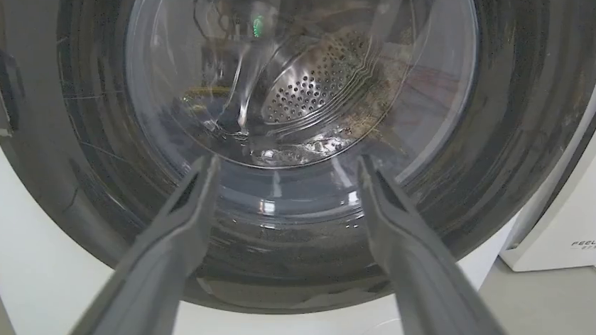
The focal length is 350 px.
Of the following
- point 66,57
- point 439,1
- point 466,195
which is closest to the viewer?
point 66,57

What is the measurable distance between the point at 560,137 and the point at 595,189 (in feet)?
1.682

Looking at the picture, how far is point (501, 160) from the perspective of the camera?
342 millimetres

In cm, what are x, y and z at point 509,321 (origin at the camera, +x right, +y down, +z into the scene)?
(42.5, 31.2, 71.2)

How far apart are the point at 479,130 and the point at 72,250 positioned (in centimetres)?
43.0

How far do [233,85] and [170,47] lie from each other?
69 mm

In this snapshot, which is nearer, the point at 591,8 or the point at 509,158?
the point at 591,8

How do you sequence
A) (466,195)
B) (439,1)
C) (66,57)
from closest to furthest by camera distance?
(66,57), (439,1), (466,195)

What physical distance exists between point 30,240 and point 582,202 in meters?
0.922

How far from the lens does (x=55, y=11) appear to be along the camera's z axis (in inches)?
9.04

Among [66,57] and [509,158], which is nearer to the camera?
[66,57]

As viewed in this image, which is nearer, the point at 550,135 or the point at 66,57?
the point at 66,57

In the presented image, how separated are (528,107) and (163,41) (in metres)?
0.336

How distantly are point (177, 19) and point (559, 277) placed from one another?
0.995 m

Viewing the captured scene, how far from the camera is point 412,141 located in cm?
38.3

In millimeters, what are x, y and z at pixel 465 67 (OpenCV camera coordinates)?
(160, -96, 329)

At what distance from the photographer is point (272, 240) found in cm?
37.6

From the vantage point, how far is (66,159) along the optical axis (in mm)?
279

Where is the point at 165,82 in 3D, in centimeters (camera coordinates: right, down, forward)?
(-12.4, -7.9, 31.6)

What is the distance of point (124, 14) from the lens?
10.49 inches

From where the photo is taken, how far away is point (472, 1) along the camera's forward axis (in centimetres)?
29.6

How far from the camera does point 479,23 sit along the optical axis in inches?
11.91

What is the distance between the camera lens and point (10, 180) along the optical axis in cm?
30.4
